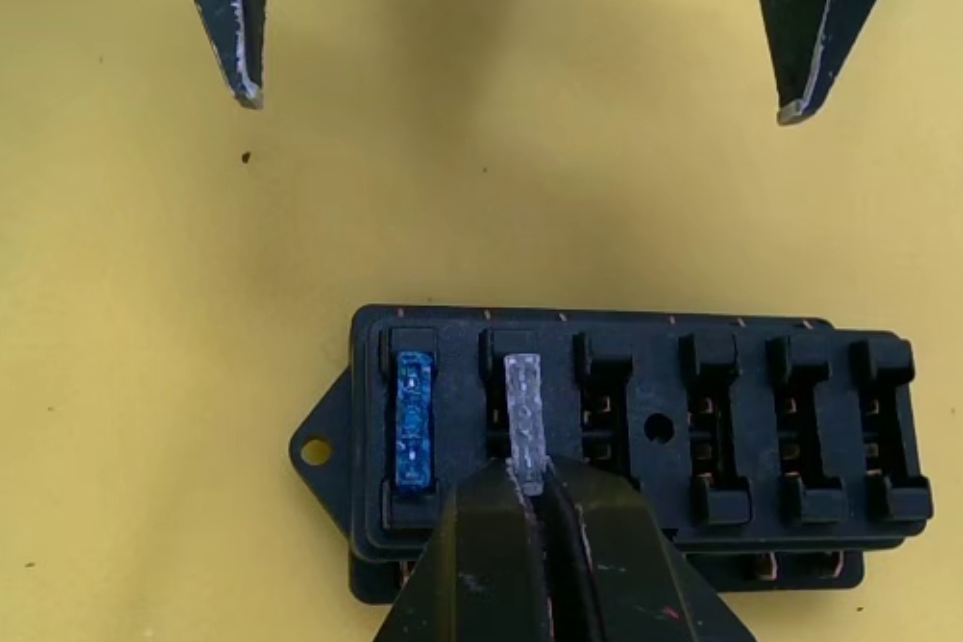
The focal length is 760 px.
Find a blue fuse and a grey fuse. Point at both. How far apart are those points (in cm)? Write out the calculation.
Blue fuse: at (410, 423), depth ≈ 11.0 cm
Grey fuse: at (523, 406), depth ≈ 11.2 cm
Offset across the image ≈ 1.7 cm
Depth offset = 11.2 - 11.0 = 0.2 cm
Distance = √(offset across the image² + depth offset²) = √(1.7² + 0.2²) = 1.7 cm
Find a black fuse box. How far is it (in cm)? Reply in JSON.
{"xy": [627, 450], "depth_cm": 11.6}
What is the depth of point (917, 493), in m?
0.12
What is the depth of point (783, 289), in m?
0.16
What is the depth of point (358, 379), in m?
0.12
